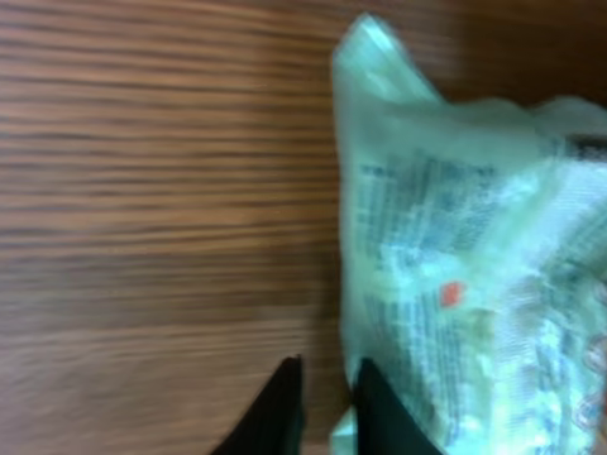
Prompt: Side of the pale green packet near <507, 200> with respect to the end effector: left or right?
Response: Right.

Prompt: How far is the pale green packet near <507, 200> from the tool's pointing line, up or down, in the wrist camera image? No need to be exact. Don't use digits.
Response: Up: four centimetres.

